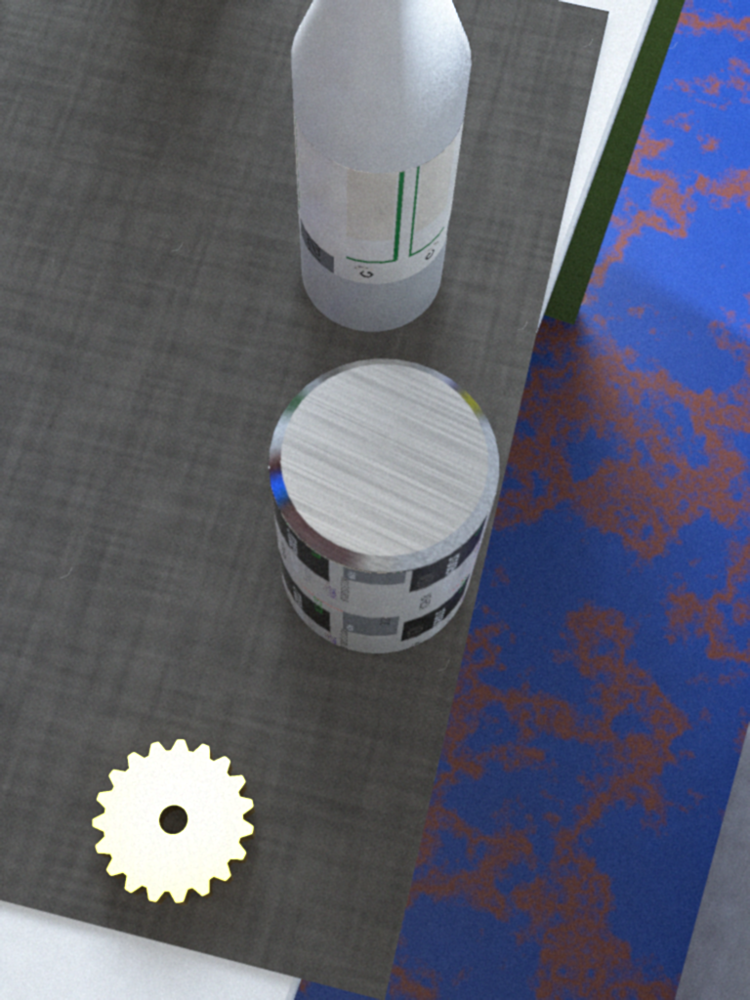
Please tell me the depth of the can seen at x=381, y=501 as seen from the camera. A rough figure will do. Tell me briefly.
The can seen at x=381, y=501 lies at roughly 43 cm from the camera.
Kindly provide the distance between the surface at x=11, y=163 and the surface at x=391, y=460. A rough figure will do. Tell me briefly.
Between the surface at x=11, y=163 and the surface at x=391, y=460, the distance is 27 cm.
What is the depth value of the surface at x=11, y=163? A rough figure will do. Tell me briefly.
Seen from the camera, the surface at x=11, y=163 lies at a depth of 60 cm.
